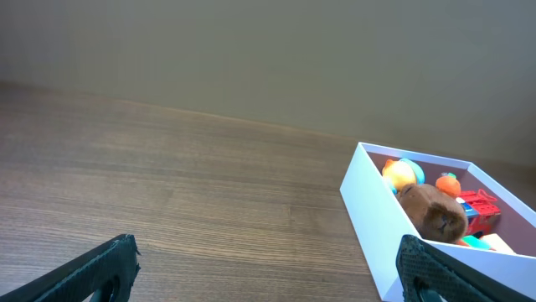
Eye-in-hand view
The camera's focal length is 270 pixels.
- forward fingertip travel left to the brown plush seen at 436,213: 14.3 centimetres.
- the brown plush seen at 436,213 L-R distance from jaws: Right 16.7 centimetres.
